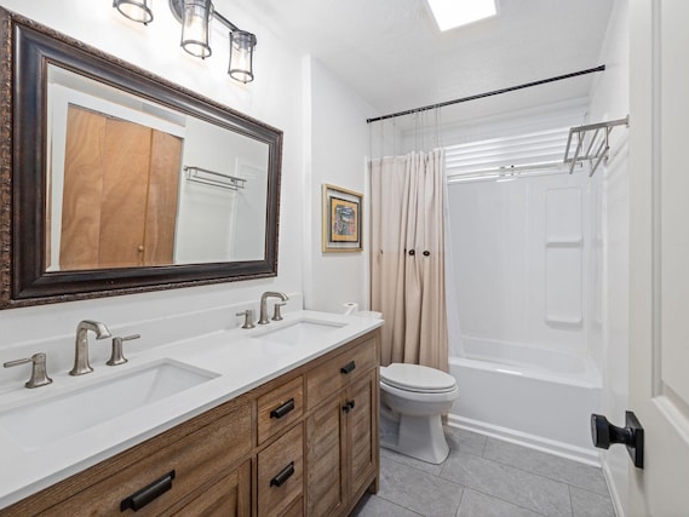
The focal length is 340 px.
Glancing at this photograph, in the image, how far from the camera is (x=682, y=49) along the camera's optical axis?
431mm

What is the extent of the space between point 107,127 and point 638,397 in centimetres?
156

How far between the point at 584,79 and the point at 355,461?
281 centimetres

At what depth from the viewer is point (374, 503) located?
67.4 inches

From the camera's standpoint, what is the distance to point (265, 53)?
182 cm

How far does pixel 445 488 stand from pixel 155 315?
5.54 ft

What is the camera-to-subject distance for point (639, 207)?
0.58 metres

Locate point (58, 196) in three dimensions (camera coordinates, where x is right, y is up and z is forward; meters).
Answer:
(-0.87, 0.19, 1.01)

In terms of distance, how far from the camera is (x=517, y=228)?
2.98 m

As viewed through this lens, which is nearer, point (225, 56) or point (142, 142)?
point (142, 142)

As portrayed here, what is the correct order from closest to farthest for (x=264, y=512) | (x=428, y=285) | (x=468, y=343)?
1. (x=264, y=512)
2. (x=428, y=285)
3. (x=468, y=343)

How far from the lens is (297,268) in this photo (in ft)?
6.75

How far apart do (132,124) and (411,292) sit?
201 centimetres

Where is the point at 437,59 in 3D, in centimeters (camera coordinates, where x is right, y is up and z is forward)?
(58, 125, 215)

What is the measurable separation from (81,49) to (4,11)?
7.1 inches

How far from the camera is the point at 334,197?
2.31m

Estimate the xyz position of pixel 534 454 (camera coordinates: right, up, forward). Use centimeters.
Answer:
(116, -120, 211)

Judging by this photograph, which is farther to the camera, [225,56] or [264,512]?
[225,56]

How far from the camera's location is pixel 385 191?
270cm

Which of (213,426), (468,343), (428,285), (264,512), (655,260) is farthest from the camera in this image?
(468,343)

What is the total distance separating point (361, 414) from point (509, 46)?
87.0 inches

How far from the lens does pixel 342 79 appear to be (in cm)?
239
